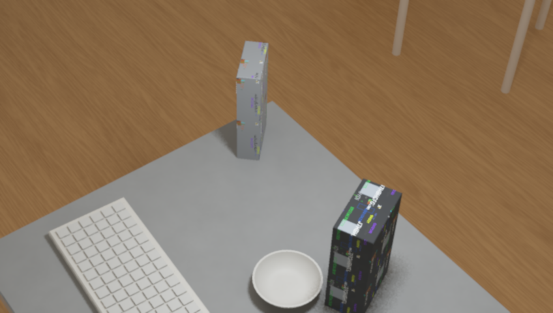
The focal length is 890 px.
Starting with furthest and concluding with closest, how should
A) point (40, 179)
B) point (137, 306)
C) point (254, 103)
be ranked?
point (40, 179) → point (254, 103) → point (137, 306)

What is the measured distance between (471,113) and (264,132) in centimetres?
140.3

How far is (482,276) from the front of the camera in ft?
7.73

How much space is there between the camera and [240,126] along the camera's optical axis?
1.45m

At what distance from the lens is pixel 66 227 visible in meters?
1.38

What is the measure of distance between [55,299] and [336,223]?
43.6 cm

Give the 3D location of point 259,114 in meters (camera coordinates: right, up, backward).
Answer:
(-0.028, 0.067, -1.429)

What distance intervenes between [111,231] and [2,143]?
4.617 ft

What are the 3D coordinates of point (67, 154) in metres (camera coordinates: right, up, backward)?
(-0.615, 0.005, -2.625)

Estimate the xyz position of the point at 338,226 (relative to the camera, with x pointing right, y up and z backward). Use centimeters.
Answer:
(8.1, -9.2, -117.7)

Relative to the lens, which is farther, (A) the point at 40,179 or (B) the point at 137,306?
(A) the point at 40,179

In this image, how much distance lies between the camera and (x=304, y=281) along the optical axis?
132.9cm

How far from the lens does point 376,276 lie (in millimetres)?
1275

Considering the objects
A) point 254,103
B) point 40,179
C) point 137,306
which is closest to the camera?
point 137,306

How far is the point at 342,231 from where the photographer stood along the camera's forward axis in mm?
1173

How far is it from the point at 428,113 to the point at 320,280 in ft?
5.16

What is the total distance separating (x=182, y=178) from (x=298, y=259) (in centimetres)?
25.7

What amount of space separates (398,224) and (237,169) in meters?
0.28

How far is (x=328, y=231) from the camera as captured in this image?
4.599 ft

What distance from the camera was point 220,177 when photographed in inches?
58.12

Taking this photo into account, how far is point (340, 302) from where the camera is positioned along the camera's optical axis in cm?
128.1

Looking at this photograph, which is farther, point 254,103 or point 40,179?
point 40,179

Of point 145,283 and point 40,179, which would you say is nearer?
point 145,283
